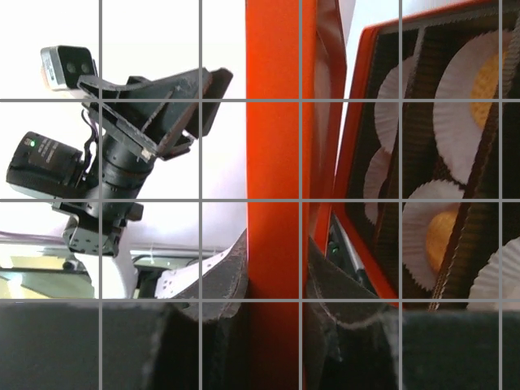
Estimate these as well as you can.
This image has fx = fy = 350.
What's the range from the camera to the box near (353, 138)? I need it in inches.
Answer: 15.1 in
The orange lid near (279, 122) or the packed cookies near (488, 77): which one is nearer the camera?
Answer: the orange lid
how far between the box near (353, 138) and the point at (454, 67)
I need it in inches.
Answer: 5.8 in
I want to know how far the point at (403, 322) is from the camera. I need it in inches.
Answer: 1.3 in
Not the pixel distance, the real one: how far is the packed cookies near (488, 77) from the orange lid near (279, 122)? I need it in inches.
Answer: 8.0 in
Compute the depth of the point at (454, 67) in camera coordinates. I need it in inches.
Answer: 9.7 in
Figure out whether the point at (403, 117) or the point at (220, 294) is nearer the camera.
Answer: the point at (220, 294)
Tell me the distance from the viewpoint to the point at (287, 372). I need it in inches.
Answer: 3.9 in
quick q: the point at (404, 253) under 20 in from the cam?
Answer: yes
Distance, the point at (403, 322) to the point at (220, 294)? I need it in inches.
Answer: 2.1 in
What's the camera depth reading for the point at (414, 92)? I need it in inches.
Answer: 10.4 in
